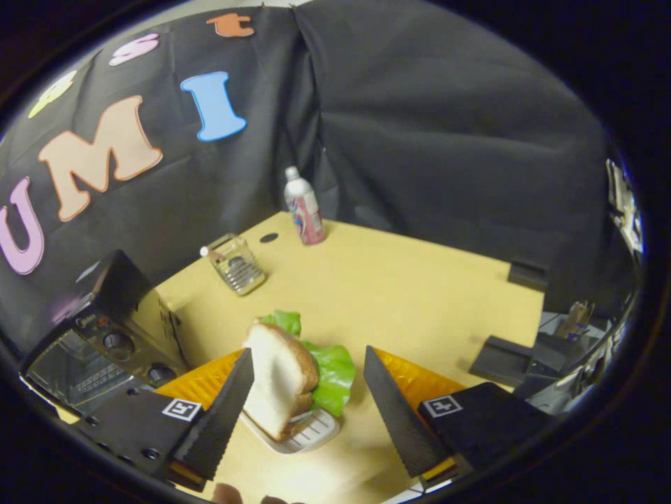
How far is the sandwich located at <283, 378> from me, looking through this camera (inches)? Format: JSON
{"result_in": 5.4}
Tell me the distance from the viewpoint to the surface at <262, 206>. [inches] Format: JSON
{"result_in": 29.7}
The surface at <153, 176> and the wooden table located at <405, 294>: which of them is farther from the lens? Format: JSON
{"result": "surface at <153, 176>"}
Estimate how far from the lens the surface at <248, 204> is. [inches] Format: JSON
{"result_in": 27.9}
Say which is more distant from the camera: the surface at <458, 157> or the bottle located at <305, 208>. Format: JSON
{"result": "surface at <458, 157>"}
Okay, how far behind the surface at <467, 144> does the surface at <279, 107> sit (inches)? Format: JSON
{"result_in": 6.0}
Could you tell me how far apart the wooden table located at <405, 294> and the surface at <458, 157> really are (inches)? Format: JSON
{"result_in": 20.7}
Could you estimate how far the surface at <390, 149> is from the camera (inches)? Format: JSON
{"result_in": 28.1}
